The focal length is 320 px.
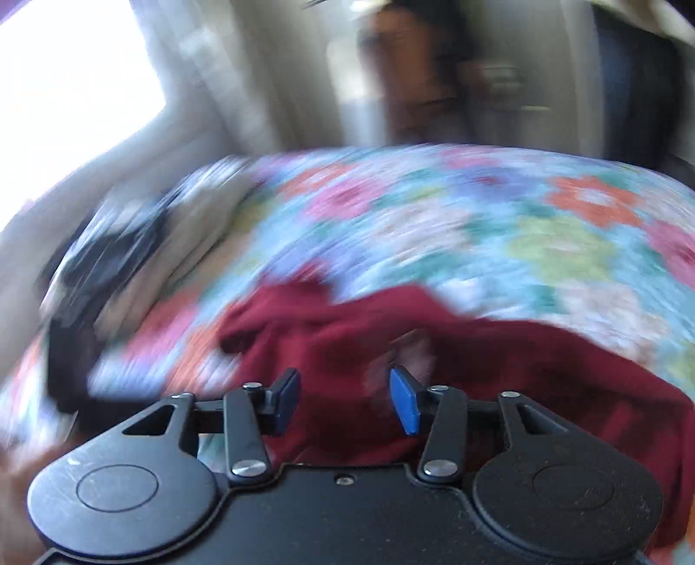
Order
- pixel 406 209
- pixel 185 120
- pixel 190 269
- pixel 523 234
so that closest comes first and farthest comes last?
1. pixel 523 234
2. pixel 406 209
3. pixel 190 269
4. pixel 185 120

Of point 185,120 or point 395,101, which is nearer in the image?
point 395,101

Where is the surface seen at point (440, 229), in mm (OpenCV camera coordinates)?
(132, -99, 422)

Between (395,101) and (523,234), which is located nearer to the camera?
(523,234)

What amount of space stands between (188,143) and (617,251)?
153.4 centimetres

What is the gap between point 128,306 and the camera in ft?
1.507

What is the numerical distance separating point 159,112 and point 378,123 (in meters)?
0.990

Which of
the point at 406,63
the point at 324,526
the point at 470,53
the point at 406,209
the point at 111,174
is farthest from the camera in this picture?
the point at 111,174

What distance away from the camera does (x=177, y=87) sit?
3.554 feet

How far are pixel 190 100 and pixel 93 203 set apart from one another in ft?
2.108

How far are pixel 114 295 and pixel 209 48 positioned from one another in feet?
3.928

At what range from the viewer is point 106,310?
431mm

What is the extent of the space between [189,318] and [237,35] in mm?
1248

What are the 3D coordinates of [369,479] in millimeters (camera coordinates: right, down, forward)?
(5, 34, 55)

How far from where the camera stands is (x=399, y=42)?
0.739m

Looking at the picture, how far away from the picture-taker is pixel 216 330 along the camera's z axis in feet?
1.266

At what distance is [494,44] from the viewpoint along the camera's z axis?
58.6cm

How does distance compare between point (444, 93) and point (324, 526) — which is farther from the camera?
point (444, 93)

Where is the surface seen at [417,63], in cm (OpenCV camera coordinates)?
(22.1, -71.3, 75.7)

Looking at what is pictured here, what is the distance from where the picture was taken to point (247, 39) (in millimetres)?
983

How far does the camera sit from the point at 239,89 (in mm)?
1088

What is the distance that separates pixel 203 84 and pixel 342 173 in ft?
3.658

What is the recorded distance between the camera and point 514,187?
1.497ft
